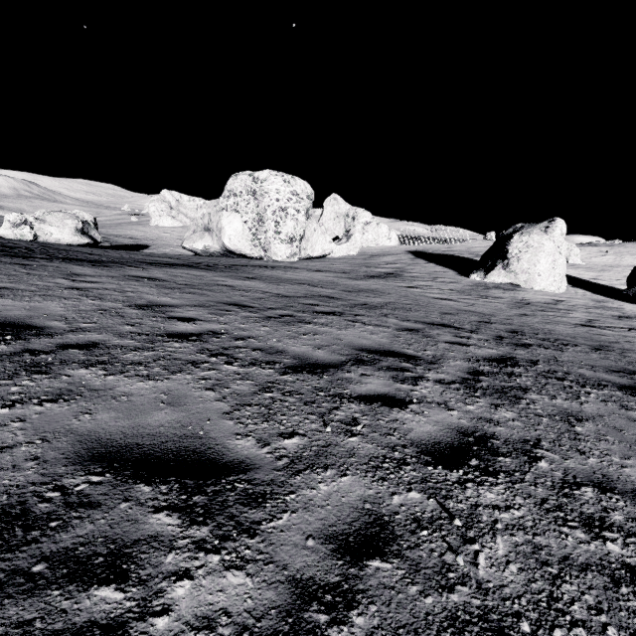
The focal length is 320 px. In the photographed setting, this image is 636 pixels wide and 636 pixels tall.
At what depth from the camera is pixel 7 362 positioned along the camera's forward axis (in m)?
3.41

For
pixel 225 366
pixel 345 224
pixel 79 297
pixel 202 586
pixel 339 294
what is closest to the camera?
pixel 202 586

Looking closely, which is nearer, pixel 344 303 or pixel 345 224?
pixel 344 303

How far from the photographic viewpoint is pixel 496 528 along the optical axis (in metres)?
2.11

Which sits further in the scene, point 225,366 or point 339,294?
point 339,294

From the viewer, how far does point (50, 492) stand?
1.91m

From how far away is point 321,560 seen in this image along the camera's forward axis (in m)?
1.72

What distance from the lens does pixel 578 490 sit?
263 centimetres

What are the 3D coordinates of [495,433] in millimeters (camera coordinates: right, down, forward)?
(1883, 1229, 3375)

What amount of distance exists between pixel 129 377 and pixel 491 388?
4.80 m

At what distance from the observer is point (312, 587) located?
157cm

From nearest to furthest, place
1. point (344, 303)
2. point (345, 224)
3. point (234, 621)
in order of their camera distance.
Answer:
point (234, 621) → point (344, 303) → point (345, 224)

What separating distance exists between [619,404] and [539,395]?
50.4 inches

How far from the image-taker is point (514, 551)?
195 centimetres

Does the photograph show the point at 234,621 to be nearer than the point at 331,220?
Yes

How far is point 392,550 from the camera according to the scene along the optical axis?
1.84 meters

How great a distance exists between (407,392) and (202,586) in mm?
3146

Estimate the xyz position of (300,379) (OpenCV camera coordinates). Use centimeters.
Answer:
(-22, 78, 404)

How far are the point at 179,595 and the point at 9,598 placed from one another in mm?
699

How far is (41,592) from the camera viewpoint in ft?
4.61

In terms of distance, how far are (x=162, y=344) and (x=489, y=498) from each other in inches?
167

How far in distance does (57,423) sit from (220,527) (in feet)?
5.61

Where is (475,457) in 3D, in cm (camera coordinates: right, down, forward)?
(143, 127, 289)
